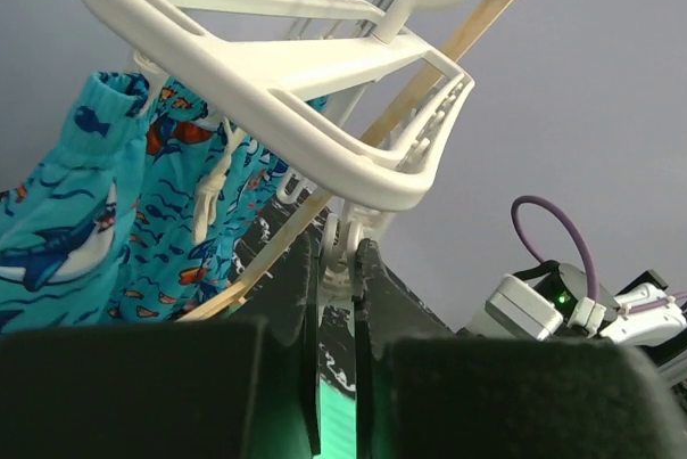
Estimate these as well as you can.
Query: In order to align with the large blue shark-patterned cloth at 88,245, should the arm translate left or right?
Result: Left.
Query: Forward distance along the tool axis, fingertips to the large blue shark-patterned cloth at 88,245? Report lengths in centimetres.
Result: 3.6 cm.
